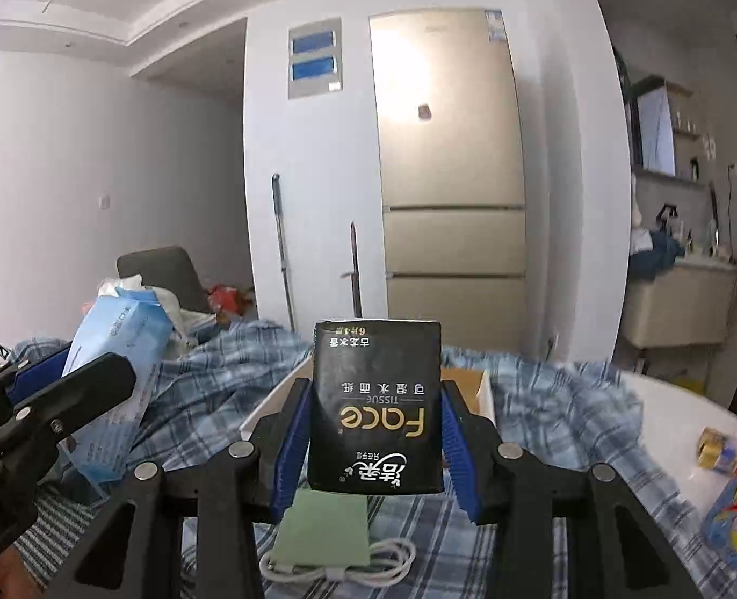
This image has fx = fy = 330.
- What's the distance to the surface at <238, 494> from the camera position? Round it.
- About 0.06 m.
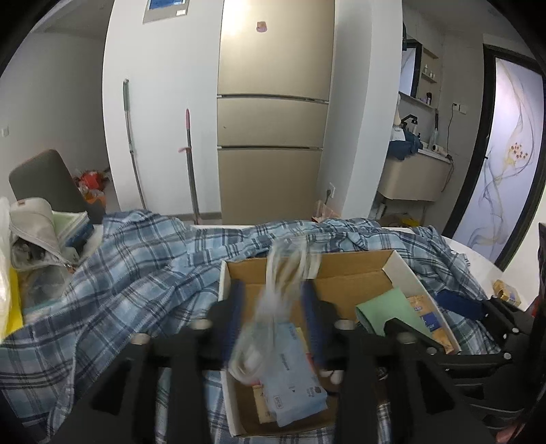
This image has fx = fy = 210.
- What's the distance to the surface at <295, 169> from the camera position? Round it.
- About 1.03 m.
